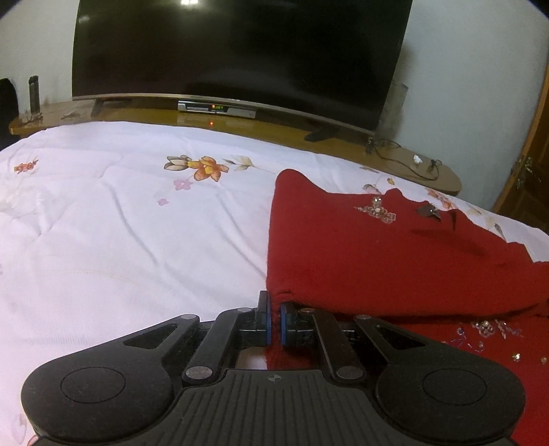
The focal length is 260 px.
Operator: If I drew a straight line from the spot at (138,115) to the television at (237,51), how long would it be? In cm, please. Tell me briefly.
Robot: Close to 38.6 centimetres.
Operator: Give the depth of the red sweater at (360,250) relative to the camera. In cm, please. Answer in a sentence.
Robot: It's 19.2 centimetres away.
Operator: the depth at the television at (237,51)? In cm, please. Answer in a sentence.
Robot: It's 63.0 centimetres away.
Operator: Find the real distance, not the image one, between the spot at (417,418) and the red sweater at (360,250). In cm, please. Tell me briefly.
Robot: roughly 15.9 centimetres
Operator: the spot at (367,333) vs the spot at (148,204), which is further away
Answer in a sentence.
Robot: I think the spot at (148,204).
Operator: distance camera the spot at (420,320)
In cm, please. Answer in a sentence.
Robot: Its depth is about 15.2 centimetres.
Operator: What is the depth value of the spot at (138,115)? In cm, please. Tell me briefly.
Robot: Somewhere near 70.9 centimetres.
